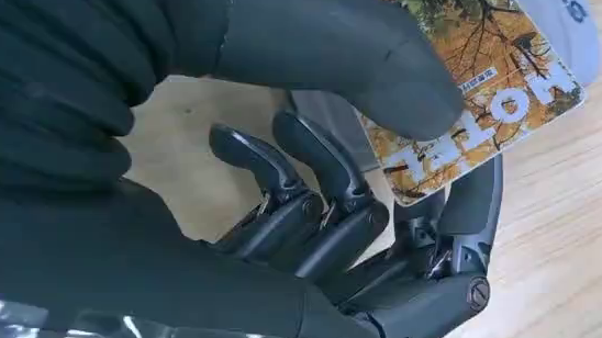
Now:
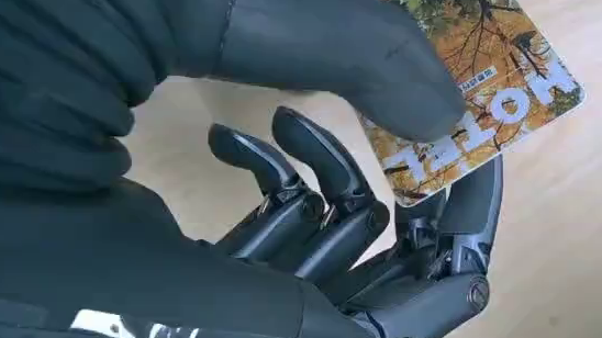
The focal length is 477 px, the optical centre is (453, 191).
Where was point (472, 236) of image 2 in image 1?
moved
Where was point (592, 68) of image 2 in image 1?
out of view
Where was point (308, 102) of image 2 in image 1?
hidden
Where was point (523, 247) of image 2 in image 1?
out of view
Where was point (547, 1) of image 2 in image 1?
out of view
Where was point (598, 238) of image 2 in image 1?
out of view
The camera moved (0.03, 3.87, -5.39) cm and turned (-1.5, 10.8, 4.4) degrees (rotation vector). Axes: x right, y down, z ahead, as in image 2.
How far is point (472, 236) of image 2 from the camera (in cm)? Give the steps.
In image 1: it moved, so can't triangulate
Estimated depth ~ 13.6 cm
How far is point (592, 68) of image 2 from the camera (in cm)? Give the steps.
In image 1: out of view, so can't triangulate
Estimated depth ~ 32.8 cm
